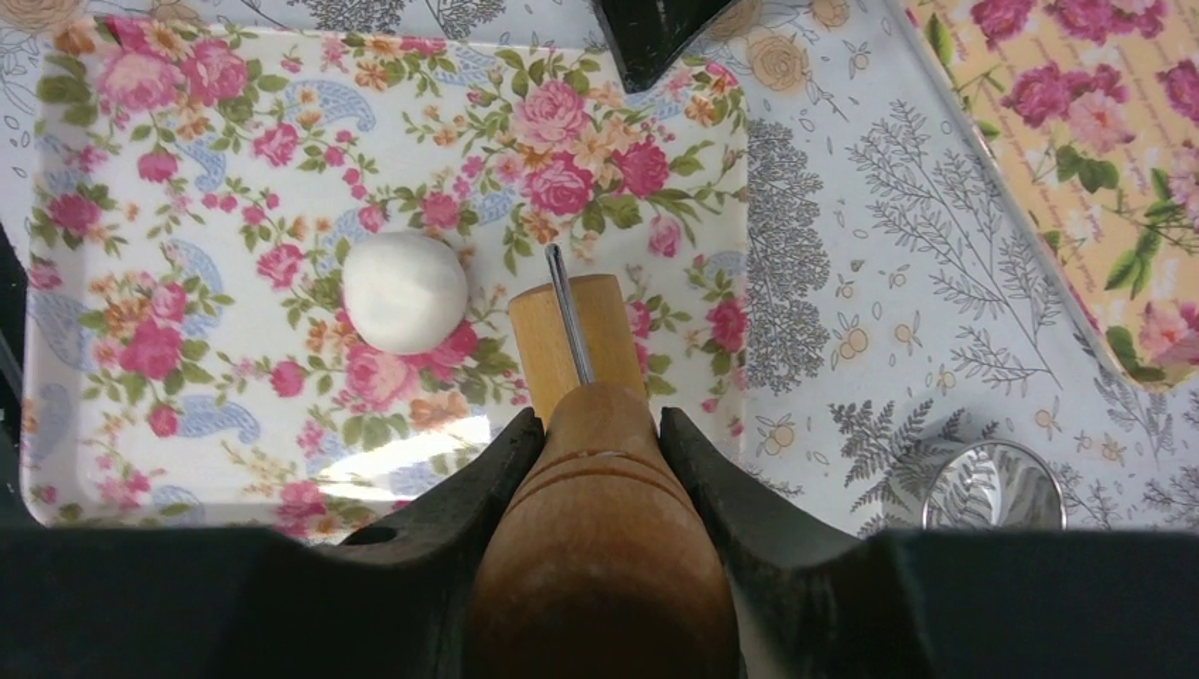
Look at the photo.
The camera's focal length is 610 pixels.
Looking at this photo, what's the depth of the floral tray located at 248,147? Tell me briefly.
Answer:
Roughly 269 mm from the viewpoint.
is the dough over 20 mm wide
Answer:
Yes
In terms of depth, which comes first from the camera: the wooden roller located at 601,600 or the dough? Answer in a sentence.
Answer:
The wooden roller is in front.
